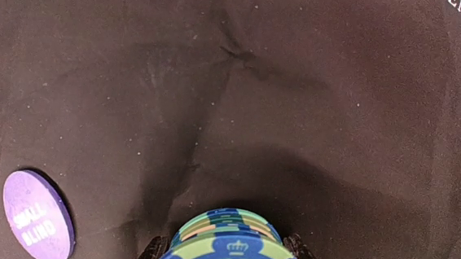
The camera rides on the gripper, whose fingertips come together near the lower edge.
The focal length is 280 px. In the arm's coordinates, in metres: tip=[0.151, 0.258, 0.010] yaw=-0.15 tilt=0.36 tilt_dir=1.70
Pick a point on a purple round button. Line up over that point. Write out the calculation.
Purple round button: at (39, 220)
Spot straight below the gripper: (226, 249)
Offset right in the picture ≈ -0.083 m
Offset up in the picture ≈ 0.004 m
Picture right, in the arm's axes = (cos(yaw), sin(yaw)) = (cos(-0.15), sin(-0.15)) = (0.989, -0.149)
Picture up, in the arm's axes = (-sin(yaw), cos(yaw)) = (0.149, 0.989)
Move = offset right · picture right + offset up · picture up = -0.083 · (0.989, -0.149) + 0.004 · (0.149, 0.989) = (-0.081, 0.016) m
New position = tip + move = (0.151, 0.258) + (-0.081, 0.016) = (0.070, 0.274) m
Distance to move = √((-0.081)² + 0.016²) = 0.083 m
Lined up already (within 0.02 m)? 0.083 ≥ 0.02, so no
